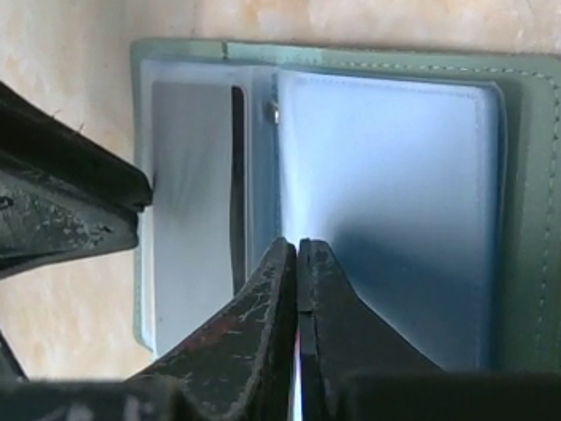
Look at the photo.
Query: I'm wondering how far the spot at pixel x=185, y=203 is from the spot at pixel x=137, y=365. Measure in cm.
Result: I get 9.9 centimetres.
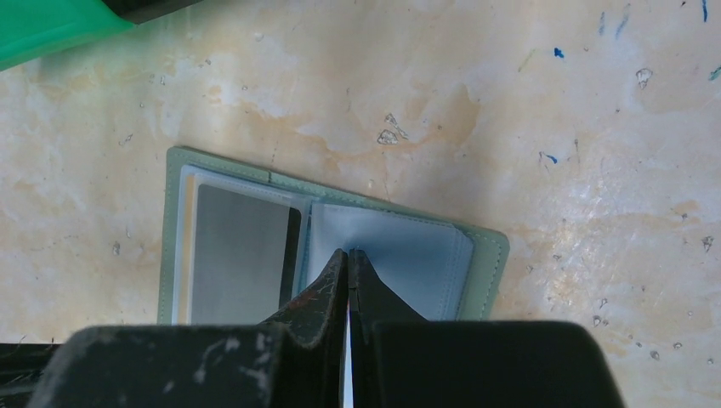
Query: I'm wondering how far the spot at pixel x=550, y=181 is from the spot at pixel x=441, y=167. Measure in cm.
Result: I get 3.8 centimetres.
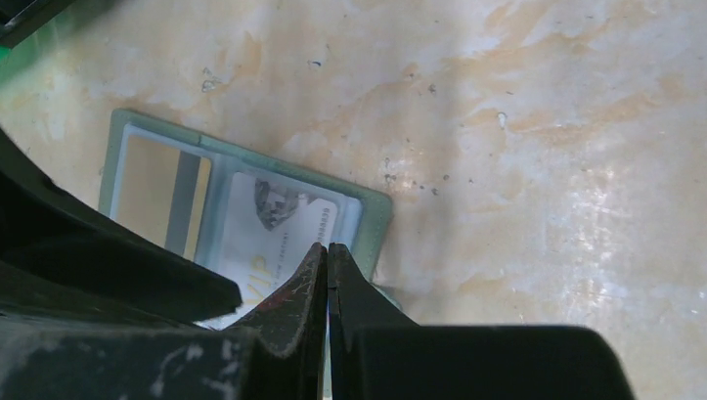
Query: I'm wondering how far the spot at pixel x=255, y=213 is from the spot at pixel x=279, y=55. Measure in cm.
Result: I get 7.7 centimetres.
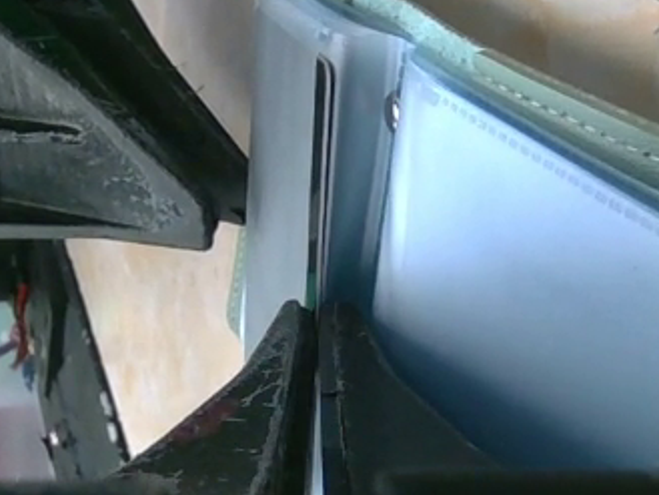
Query: I'm wondering how far the spot at pixel x=163, y=143 is from the spot at pixel x=463, y=323. Measure in cm.
Result: I get 9.2 centimetres.
